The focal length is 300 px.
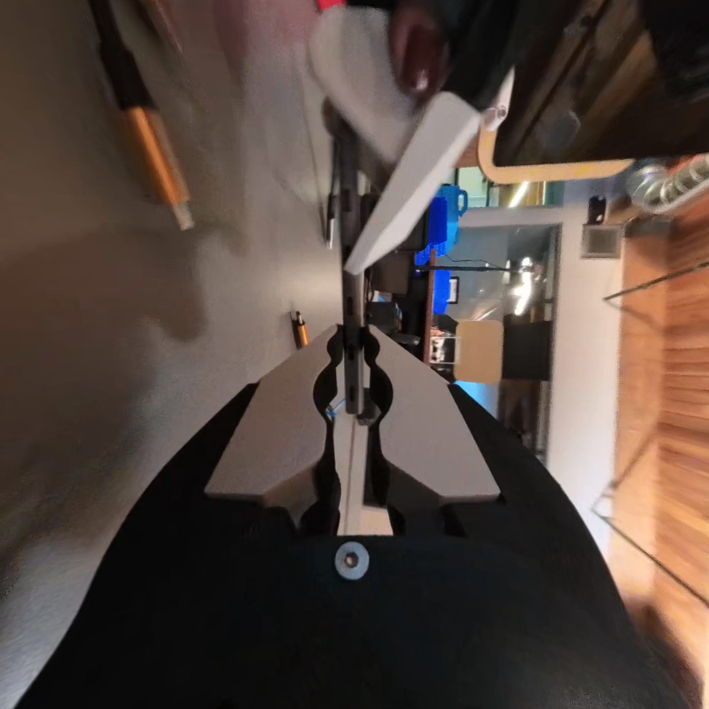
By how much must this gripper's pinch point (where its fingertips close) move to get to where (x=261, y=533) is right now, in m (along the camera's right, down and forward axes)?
(-0.018, 0.048, -0.095)

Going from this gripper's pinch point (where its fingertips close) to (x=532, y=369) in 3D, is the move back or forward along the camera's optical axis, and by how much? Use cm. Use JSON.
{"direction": "forward", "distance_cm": 129.9}

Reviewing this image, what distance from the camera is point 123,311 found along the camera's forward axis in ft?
0.287

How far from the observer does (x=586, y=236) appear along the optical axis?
3.462 m

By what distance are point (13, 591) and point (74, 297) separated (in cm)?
6.8

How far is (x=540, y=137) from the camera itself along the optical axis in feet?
1.270

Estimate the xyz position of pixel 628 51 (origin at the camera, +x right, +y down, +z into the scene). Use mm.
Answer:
(296, -328, 322)

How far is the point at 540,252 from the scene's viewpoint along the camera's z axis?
374.1 centimetres

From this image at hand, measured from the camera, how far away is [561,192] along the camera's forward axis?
3.566 metres

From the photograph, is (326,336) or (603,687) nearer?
(603,687)

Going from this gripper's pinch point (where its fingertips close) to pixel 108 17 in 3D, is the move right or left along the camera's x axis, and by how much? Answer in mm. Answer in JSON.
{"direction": "left", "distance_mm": 59}

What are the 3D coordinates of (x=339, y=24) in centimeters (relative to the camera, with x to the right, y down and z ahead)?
(-0.5, -10.2, 9.2)

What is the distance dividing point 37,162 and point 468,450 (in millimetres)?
119

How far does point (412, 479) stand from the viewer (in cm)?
6.7

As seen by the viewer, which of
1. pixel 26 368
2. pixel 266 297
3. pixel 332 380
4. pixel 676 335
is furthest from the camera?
pixel 676 335

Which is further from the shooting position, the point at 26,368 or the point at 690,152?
the point at 690,152

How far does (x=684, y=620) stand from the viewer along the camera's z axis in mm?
2774

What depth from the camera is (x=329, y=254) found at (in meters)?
0.280

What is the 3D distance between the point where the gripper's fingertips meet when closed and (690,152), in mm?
595

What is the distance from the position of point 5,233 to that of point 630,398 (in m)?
4.516

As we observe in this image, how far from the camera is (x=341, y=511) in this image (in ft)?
1.357

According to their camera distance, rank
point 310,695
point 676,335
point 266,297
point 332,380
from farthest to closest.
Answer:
point 676,335
point 266,297
point 332,380
point 310,695

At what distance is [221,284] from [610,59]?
497mm

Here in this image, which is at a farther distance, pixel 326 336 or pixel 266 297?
pixel 266 297

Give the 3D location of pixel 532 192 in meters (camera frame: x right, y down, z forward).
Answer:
(2.260, -2.058, 3.773)

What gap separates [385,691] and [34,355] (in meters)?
0.092

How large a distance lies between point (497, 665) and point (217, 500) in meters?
0.055
